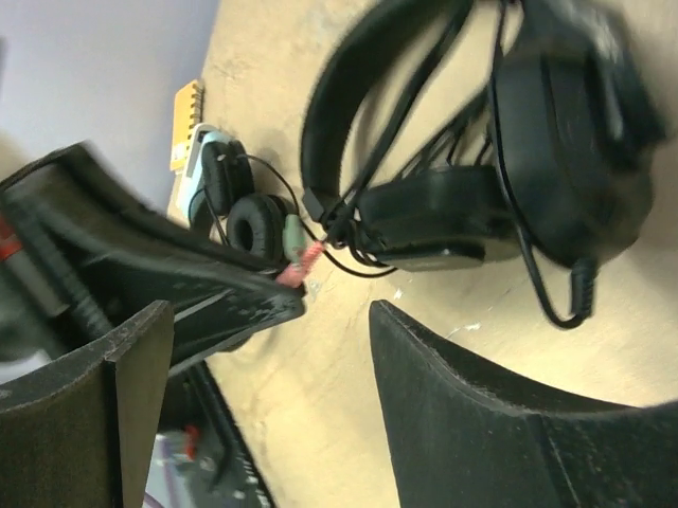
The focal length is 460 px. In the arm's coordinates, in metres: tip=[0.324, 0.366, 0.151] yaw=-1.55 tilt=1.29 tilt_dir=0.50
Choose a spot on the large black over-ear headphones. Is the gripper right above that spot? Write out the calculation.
Large black over-ear headphones: pixel (555, 198)
Going straight down, the gripper lands at: (513, 311)
Gap right in the image ~ 0.053 m
Gap up in the image ~ 0.036 m
Image right, in the arm's axes = (cos(yaw), sin(yaw)) = (cos(-1.55), sin(-1.55)) = (0.021, -1.000)
Image up, in the arm's axes = (-sin(yaw), cos(yaw)) = (1.000, 0.021)
Move = gap right * image right + gap up * image up = 0.053 * (0.021, -1.000) + 0.036 * (1.000, 0.021) = (0.037, -0.052) m
New position = tip + move = (0.324, 0.366) + (0.037, -0.052) = (0.361, 0.314) m
Distance to move = sqrt(0.037**2 + (-0.052)**2) = 0.064 m
Lined up (within 0.02 m)? 0.064 >= 0.02, so no
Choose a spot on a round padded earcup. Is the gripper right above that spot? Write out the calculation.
Round padded earcup: pixel (255, 221)
Going straight down, the gripper lands at: (513, 311)
Gap right in the image ~ -0.177 m
Gap up in the image ~ 0.072 m
Image right, in the arm's axes = (cos(yaw), sin(yaw)) = (cos(-1.55), sin(-1.55)) = (0.021, -1.000)
Image up, in the arm's axes = (-sin(yaw), cos(yaw)) = (1.000, 0.021)
Move = gap right * image right + gap up * image up = -0.177 * (0.021, -1.000) + 0.072 * (1.000, 0.021) = (0.068, 0.179) m
New position = tip + move = (0.324, 0.366) + (0.068, 0.179) = (0.392, 0.545) m
Distance to move = sqrt(0.068**2 + 0.179**2) = 0.191 m
Lined up (within 0.02 m)? 0.191 >= 0.02, so no
